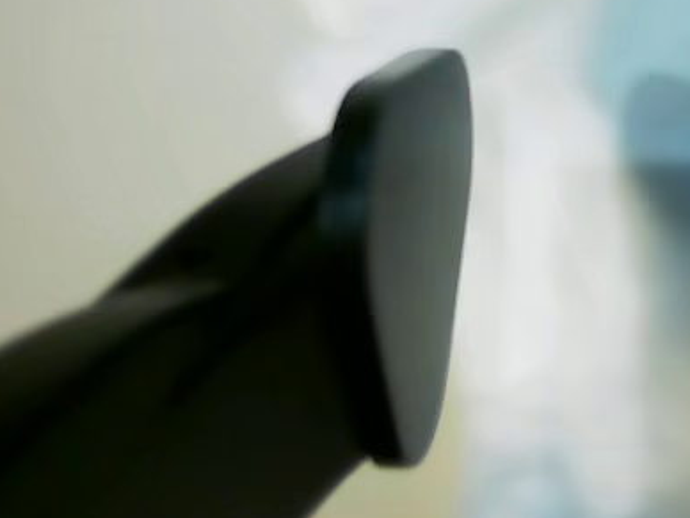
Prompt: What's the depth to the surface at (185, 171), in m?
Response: 0.223 m

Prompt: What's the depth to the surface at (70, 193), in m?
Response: 0.249 m

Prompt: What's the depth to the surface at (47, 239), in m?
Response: 0.261 m

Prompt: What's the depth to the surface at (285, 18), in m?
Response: 0.191 m

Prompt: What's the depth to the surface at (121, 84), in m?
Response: 0.226 m

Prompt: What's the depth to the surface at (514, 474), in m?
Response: 0.191 m

